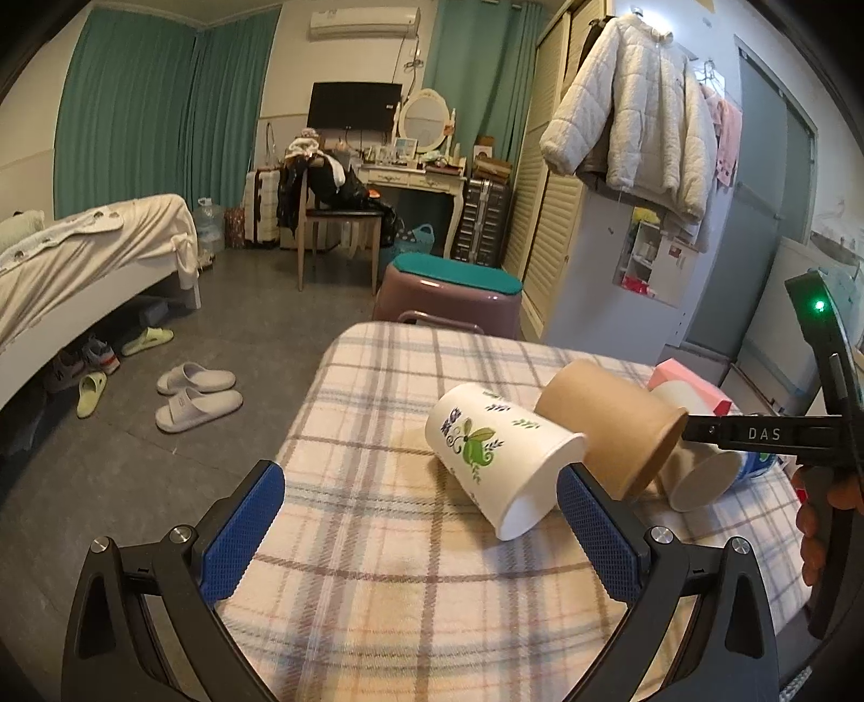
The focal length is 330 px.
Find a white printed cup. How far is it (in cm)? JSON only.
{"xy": [505, 454], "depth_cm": 15.2}
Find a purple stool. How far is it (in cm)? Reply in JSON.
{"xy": [427, 288], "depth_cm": 69.4}
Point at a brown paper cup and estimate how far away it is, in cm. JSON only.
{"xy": [631, 430], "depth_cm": 15.1}
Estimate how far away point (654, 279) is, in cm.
114.3
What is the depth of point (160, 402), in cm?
85.4
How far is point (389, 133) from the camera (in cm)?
212.6
